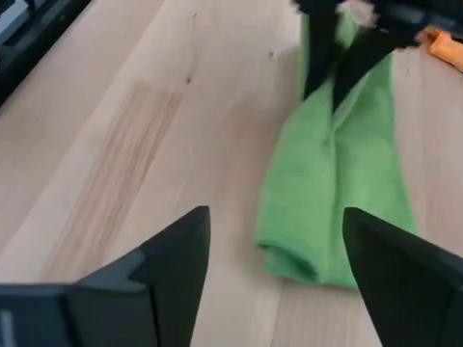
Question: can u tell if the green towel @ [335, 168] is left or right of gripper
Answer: right

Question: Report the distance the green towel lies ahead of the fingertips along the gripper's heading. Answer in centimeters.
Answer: 9.9

